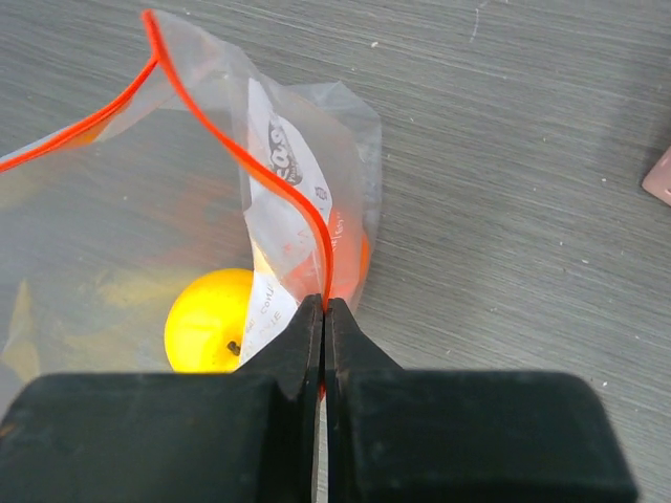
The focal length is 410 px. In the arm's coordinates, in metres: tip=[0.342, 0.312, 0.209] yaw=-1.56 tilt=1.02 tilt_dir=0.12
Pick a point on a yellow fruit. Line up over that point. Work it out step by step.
Yellow fruit: pixel (208, 313)
Where the gripper would land: (371, 309)
Error right in the picture: about -0.096 m
Error up in the picture: about -0.003 m
Picture right, in the arm's axes = (cos(yaw), sin(yaw)) = (cos(-1.56), sin(-1.56)) = (0.011, -1.000)
Picture up, in the arm's axes = (-sin(yaw), cos(yaw)) = (1.000, 0.011)
Move = error right * picture right + error up * picture up = -0.096 * (0.011, -1.000) + (-0.003) * (1.000, 0.011) = (-0.004, 0.096) m
New position = tip + move = (0.342, 0.312) + (-0.004, 0.096) = (0.338, 0.408) m
Length of the move = sqrt((-0.004)^2 + 0.096^2) = 0.096 m
Already lined up (within 0.02 m)? 0.096 >= 0.02, so no
